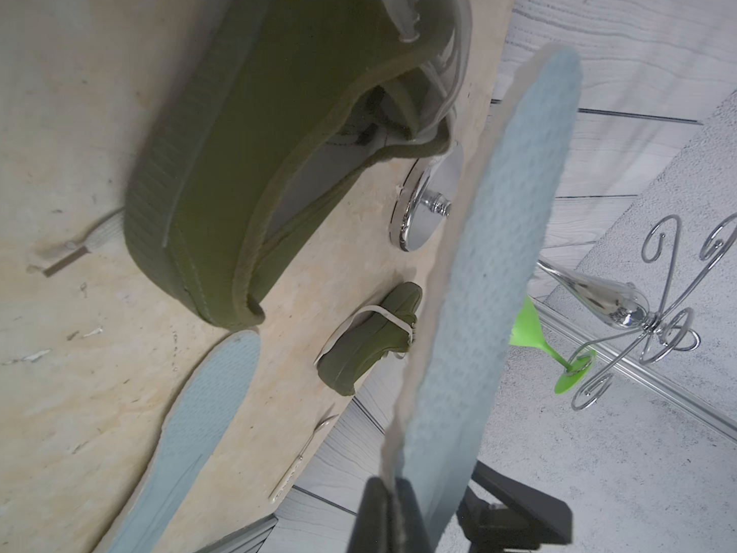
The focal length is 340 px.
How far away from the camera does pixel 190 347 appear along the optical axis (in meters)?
0.245

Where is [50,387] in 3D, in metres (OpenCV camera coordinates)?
(-0.157, 0.051, 0.168)

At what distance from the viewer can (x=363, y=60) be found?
12.5 cm

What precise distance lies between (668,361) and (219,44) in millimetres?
1056

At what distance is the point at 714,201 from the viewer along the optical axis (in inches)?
28.16

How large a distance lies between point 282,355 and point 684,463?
0.957 meters

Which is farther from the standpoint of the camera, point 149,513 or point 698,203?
point 698,203

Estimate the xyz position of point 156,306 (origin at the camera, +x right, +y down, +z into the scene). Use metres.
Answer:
(-0.124, 0.017, 0.199)

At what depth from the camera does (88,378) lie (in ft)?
0.606

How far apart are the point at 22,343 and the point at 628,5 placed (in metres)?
0.606

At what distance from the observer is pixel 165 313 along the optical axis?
20.9 centimetres

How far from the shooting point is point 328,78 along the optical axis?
12.6 cm

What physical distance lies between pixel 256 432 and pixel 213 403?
0.535 ft

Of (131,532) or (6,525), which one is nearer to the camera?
(6,525)

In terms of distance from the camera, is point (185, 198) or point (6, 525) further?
point (6, 525)

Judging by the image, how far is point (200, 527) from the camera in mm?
453

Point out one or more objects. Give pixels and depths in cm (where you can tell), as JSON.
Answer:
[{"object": "shoe", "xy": [247, 153], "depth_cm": 12.9}, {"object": "insole", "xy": [484, 264]}]

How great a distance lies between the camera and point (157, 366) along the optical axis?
22.6 centimetres
